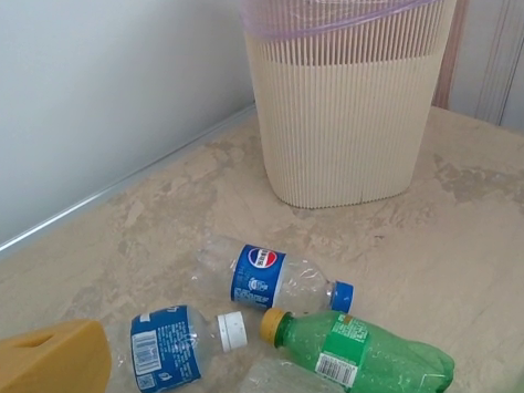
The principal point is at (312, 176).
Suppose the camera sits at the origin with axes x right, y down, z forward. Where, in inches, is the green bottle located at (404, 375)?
2.8, 6.0, 12.9
